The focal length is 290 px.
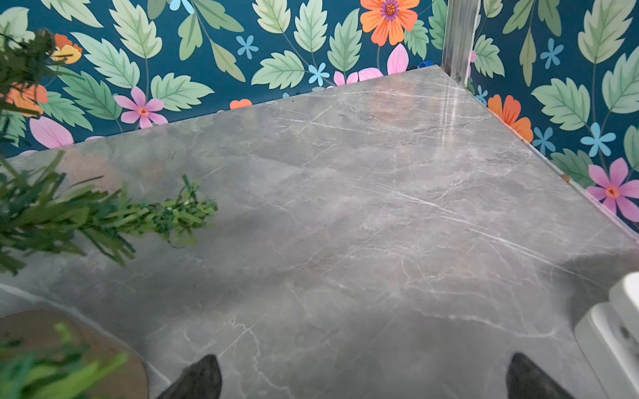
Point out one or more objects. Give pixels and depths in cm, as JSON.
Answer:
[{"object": "table", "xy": [376, 180], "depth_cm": 27.9}]

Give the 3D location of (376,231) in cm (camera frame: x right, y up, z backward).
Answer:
(5.0, -2.5, -23.7)

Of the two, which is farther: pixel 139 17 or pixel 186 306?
pixel 139 17

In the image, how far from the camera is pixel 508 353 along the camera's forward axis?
155 mm

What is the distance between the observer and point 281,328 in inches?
7.72

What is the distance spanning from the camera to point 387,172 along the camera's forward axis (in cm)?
28.4

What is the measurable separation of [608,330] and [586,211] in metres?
0.13

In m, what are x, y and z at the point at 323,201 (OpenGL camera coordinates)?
(0.006, -0.002, -0.272)

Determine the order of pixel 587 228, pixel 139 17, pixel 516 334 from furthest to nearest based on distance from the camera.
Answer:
1. pixel 139 17
2. pixel 587 228
3. pixel 516 334

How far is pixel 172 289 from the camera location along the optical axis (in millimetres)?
236

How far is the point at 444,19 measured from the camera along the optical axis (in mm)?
405

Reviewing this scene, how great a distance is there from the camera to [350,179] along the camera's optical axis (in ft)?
0.94

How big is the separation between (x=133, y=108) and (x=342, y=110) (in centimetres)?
28.9

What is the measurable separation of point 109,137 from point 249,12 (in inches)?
10.10

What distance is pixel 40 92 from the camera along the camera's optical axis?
414 millimetres

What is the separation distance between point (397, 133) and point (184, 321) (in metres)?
0.27

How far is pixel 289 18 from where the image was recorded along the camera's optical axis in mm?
384
